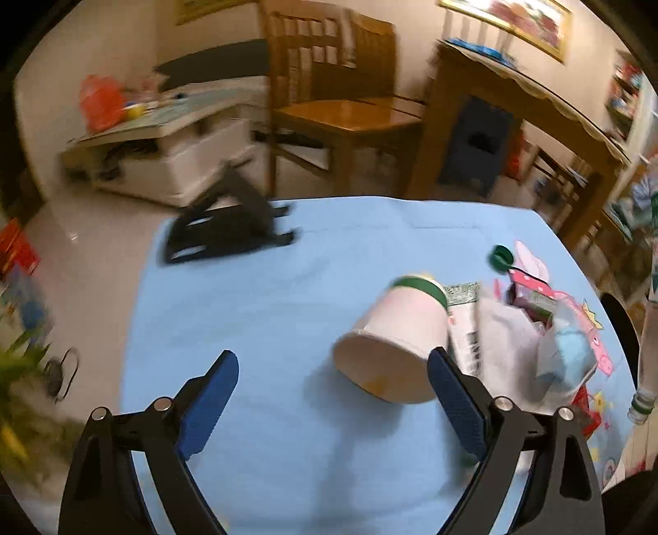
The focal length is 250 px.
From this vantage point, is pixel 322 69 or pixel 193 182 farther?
pixel 193 182

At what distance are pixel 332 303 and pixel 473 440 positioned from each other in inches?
6.36

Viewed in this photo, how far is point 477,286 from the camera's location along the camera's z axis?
200 mm

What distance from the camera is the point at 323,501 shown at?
11.7 cm

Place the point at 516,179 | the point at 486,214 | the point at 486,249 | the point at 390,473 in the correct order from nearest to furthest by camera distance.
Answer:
1. the point at 390,473
2. the point at 486,249
3. the point at 486,214
4. the point at 516,179

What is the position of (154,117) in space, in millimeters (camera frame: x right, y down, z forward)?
(-809, -764, 748)

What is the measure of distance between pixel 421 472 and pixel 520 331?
0.430 ft

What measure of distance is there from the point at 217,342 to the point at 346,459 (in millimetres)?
130

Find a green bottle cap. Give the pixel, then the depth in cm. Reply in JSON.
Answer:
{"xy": [501, 258], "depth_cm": 25.5}

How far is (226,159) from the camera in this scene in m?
1.14

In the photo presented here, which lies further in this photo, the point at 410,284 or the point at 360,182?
the point at 360,182

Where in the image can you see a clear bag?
(570, 358)

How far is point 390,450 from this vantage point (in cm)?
14.2

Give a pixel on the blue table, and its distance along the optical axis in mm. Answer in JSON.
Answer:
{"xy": [255, 313], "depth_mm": 202}

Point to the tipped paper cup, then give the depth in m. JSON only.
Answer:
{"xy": [395, 346], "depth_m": 0.118}

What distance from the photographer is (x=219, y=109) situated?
2.961ft

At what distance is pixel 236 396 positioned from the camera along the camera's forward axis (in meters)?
0.16

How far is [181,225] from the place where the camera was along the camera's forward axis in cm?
23.7

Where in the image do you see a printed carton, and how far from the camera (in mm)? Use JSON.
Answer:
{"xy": [467, 325], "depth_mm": 175}

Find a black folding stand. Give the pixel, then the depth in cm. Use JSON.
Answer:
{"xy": [230, 231], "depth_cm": 24.1}

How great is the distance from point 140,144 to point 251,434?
1434 millimetres

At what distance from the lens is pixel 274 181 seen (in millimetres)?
1011

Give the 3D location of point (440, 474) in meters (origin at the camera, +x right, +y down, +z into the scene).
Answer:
(0.077, 0.134, 0.128)
